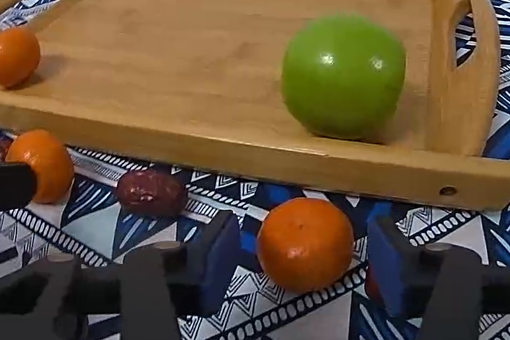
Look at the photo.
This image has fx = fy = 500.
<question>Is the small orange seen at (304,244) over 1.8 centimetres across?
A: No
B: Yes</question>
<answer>B</answer>
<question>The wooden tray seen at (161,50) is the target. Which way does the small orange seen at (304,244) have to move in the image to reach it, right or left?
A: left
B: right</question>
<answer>A</answer>
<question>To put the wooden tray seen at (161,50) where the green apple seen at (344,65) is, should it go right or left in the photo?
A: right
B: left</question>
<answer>A</answer>
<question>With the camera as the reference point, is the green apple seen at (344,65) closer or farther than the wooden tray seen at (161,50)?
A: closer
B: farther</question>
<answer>A</answer>
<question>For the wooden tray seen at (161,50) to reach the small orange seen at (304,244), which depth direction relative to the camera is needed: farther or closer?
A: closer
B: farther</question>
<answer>A</answer>
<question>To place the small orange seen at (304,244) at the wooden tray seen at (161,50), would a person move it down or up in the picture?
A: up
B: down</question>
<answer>A</answer>
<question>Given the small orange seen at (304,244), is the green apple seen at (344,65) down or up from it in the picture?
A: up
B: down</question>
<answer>A</answer>
